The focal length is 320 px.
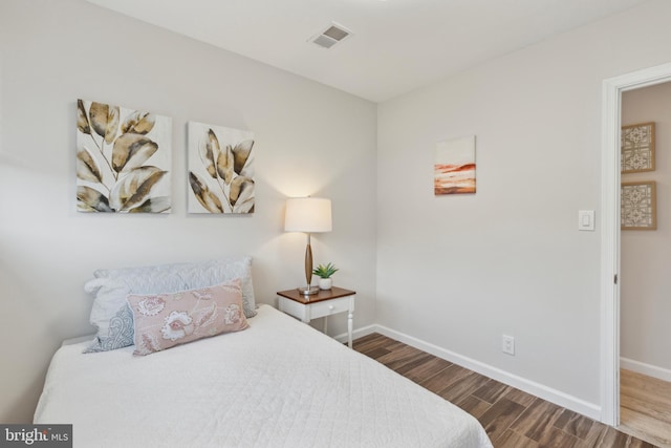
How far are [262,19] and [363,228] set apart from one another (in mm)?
2020

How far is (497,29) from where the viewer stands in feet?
6.92

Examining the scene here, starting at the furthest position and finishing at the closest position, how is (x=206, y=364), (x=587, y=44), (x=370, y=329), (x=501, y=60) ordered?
(x=370, y=329) → (x=501, y=60) → (x=587, y=44) → (x=206, y=364)

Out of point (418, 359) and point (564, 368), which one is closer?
point (564, 368)

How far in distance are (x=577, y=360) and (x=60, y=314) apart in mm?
3167

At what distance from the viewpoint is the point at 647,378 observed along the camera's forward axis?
8.25 feet

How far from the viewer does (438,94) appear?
2.88 metres

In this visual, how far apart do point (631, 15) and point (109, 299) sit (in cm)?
337

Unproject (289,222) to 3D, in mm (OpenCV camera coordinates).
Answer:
(-363, -8, 2555)

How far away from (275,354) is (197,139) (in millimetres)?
1532

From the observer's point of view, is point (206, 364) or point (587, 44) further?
point (587, 44)

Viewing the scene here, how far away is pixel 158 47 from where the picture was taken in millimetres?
2100

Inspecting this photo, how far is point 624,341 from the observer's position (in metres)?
2.69

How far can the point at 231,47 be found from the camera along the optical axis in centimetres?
236

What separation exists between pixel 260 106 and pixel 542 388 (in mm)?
2962

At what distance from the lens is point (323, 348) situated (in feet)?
5.47

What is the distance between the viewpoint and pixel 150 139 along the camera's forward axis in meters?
2.04

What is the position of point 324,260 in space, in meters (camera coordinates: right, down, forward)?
(-0.10, 0.34, 3.01)

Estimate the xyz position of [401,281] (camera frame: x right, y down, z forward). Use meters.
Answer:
(0.66, 0.58, 3.23)

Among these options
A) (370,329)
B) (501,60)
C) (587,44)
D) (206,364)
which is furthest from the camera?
(370,329)

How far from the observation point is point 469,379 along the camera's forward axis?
8.27ft

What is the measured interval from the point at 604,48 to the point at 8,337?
3.76 m

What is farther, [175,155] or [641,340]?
[641,340]
